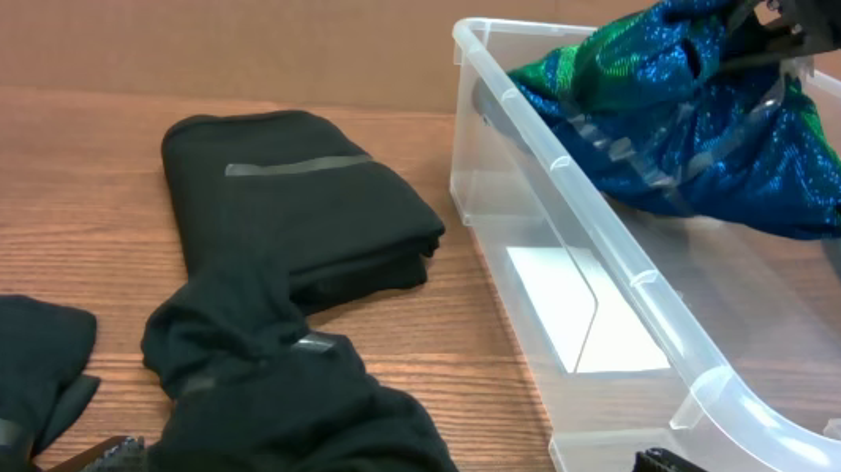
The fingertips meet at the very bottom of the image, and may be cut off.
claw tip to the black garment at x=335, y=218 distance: 25.0 centimeters
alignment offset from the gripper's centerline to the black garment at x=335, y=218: 3.7 centimeters left and 3.4 centimeters down
